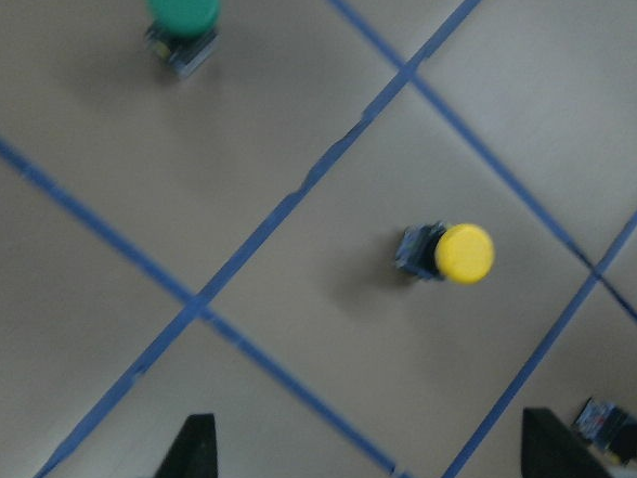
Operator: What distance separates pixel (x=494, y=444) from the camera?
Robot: Maybe 39.7 cm.
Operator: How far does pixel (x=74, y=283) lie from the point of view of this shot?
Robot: That's 32.4 cm.
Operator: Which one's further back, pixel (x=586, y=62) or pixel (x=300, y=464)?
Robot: That's pixel (x=586, y=62).
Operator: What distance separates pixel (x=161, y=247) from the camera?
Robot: Close to 33.8 cm.
